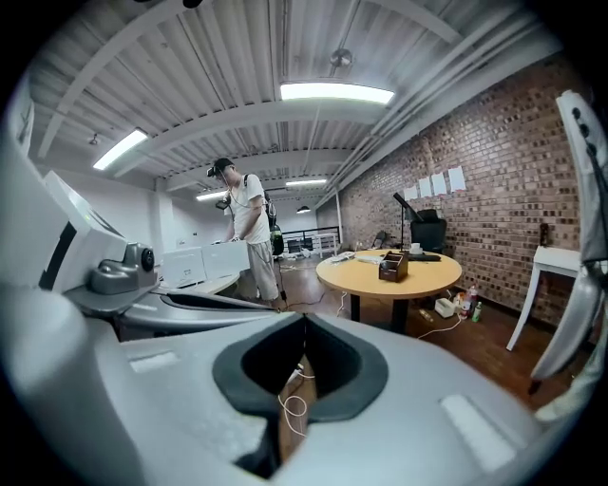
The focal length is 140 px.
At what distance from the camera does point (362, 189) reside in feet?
12.222

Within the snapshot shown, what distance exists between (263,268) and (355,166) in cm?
392.8

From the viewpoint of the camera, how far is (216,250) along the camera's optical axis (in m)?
0.973

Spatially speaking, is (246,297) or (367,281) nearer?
(367,281)

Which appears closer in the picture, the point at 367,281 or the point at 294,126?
the point at 367,281

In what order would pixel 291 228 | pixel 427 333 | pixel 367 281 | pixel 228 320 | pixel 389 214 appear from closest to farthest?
pixel 228 320 → pixel 367 281 → pixel 427 333 → pixel 389 214 → pixel 291 228

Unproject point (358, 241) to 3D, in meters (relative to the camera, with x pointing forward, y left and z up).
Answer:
(4.391, -1.674, 0.013)

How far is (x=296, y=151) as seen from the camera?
124.54 inches

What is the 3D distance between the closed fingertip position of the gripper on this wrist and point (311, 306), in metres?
1.961

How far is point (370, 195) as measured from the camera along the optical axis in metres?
3.404

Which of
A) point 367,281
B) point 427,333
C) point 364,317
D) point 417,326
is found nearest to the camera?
point 367,281

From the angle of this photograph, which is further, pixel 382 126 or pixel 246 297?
pixel 382 126

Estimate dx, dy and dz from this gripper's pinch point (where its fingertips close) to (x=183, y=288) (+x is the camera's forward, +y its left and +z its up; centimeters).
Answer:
(66.9, 82.6, -26.2)

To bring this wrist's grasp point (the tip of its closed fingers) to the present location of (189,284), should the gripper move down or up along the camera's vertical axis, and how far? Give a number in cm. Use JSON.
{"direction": "down", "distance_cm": 24.1}

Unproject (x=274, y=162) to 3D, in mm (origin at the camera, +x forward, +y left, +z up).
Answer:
(3161, 772, 1921)

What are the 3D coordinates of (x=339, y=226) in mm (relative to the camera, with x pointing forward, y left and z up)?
(5238, -1256, 584)

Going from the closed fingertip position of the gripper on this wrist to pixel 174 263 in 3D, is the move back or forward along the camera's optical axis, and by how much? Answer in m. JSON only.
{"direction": "forward", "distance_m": 0.636}

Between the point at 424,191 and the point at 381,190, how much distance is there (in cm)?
118.1

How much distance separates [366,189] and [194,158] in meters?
4.339

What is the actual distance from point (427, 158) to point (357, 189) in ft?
8.077

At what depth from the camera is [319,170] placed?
4.448 meters

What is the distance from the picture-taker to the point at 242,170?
10.200 feet

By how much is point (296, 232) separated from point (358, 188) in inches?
97.31

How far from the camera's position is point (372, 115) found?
1.722m

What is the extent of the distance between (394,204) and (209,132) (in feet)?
11.506

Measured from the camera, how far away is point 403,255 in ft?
2.080

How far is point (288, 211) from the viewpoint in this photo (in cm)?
504.5
